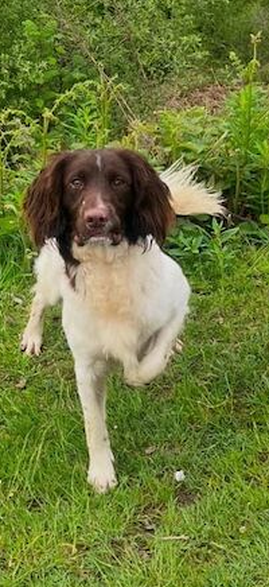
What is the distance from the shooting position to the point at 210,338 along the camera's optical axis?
3.86m

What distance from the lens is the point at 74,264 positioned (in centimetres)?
308

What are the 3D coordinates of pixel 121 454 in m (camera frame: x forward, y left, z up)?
(3.27, 0.05, -0.59)

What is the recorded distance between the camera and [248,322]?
3.94 m

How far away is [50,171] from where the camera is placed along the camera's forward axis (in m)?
2.97

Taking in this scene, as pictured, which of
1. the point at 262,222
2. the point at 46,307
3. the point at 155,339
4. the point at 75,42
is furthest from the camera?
the point at 75,42

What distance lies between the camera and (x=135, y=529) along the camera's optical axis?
2.93 metres

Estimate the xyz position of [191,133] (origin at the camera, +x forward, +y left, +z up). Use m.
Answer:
(4.79, -0.32, 0.88)

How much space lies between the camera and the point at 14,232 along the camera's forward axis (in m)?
4.54

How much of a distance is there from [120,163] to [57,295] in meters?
0.91

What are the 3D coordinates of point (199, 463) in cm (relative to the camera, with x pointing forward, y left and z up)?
(316, -23, -60)

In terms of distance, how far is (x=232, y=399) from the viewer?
3466mm

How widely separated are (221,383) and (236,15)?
61.6 feet

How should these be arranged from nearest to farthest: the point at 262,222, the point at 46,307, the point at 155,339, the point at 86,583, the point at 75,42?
the point at 86,583
the point at 155,339
the point at 46,307
the point at 262,222
the point at 75,42

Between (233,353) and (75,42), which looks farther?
(75,42)

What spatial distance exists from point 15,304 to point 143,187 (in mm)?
1488

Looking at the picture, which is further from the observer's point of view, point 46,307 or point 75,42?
point 75,42

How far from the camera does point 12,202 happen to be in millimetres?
4518

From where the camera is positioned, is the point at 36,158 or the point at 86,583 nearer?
the point at 86,583

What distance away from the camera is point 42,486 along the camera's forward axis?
3.15 meters

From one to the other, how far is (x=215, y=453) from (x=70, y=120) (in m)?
3.63

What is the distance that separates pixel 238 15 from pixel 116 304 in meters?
19.2

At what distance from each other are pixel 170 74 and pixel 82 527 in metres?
7.80
